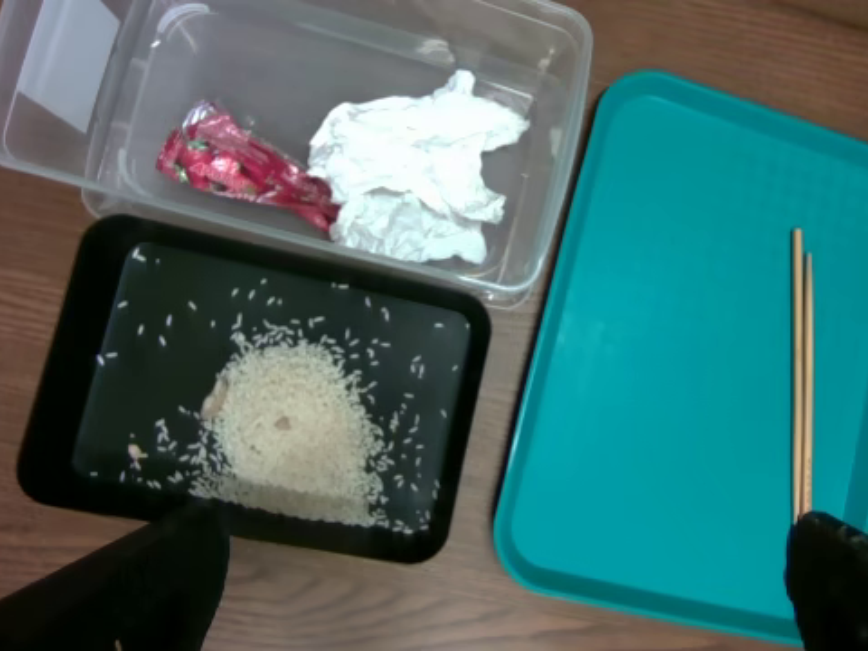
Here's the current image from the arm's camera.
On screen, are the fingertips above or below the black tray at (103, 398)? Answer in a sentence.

In the picture, the fingertips are below the black tray at (103, 398).

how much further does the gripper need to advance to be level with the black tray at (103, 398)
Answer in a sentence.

The black tray at (103, 398) is 26.6 cm ahead.

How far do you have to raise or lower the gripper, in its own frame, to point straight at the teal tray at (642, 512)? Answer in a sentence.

In the tool frame, the vertical correction needed to align with the teal tray at (642, 512) is 25.9 cm down.

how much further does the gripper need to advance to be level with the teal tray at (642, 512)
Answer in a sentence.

The teal tray at (642, 512) is 27.7 cm ahead.

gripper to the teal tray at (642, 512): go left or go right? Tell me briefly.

right

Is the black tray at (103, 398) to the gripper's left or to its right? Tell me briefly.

Left, no doubt.

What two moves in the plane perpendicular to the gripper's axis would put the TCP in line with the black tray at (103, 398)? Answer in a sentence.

It's 27.8 cm to the left and 14.7 cm down in the gripper's frame.

